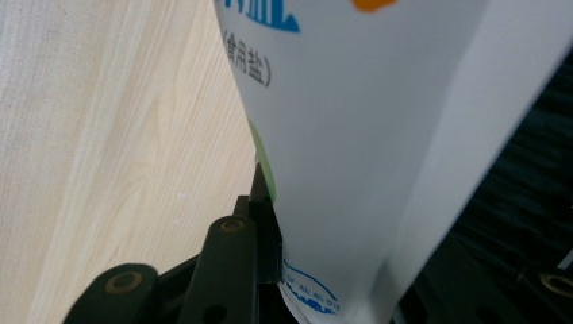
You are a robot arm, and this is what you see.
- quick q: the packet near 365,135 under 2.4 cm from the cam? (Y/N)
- N.
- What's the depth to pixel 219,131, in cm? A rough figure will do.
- 34 cm.
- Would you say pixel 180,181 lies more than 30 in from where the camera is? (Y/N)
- N.
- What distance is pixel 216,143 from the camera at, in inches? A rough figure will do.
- 14 in.
